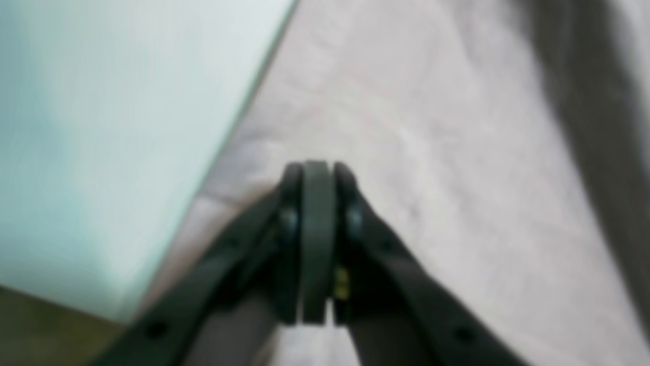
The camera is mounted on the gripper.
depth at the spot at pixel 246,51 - 0.126 m.
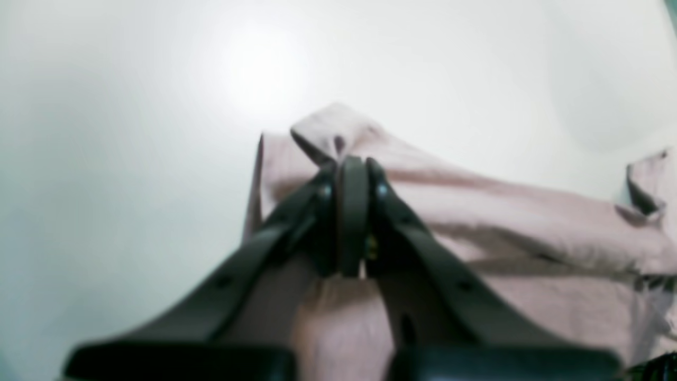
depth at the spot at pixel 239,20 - 0.180 m.
